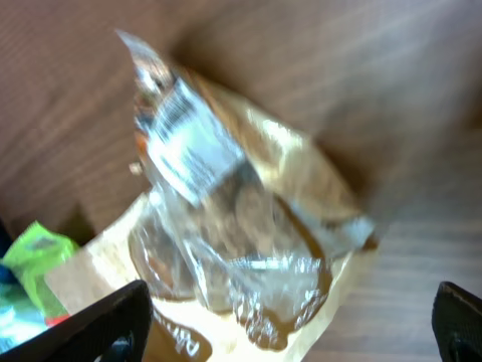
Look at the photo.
From this vantage point, how far off is the green packet, in cm? A rough figure will do.
=> 26
How far in front of the tool tip does the beige snack bag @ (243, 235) sit along the gripper's axis, ignoring sideways offset, in cm? A rough figure will do.
=> 6
How far do the fingertips need to slide left or right to match up with the beige snack bag, in cm? A rough figure will do.
=> 2 left
Is the green packet on the left or right of the gripper as seen in the photo?
=> left
